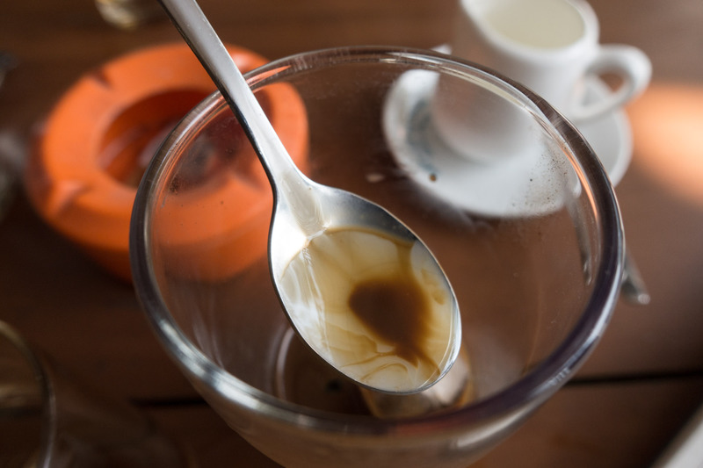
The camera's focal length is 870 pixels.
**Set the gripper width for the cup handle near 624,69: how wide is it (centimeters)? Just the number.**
2.1

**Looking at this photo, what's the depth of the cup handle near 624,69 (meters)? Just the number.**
0.331

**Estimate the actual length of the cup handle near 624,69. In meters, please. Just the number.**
0.036

